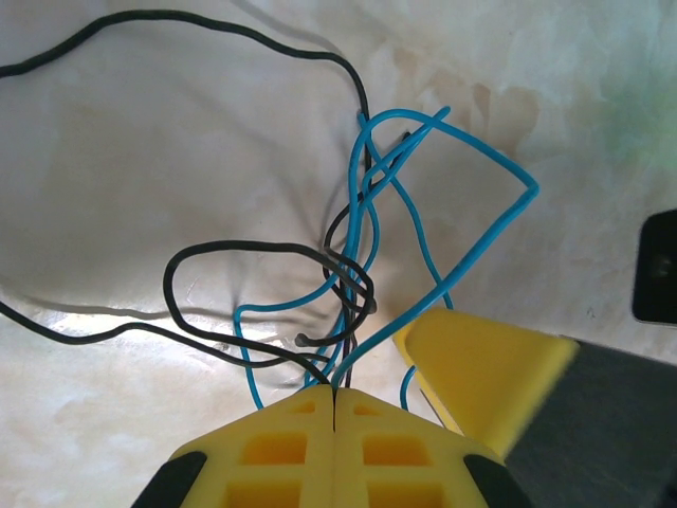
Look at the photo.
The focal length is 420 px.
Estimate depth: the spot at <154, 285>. ~4.3 in
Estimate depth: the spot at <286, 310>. ~5.3 in
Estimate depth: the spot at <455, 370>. ~4.2 in
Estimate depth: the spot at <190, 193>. ~4.2 in
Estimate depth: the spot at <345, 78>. ~4.6 in
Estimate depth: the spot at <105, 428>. ~4.6 in
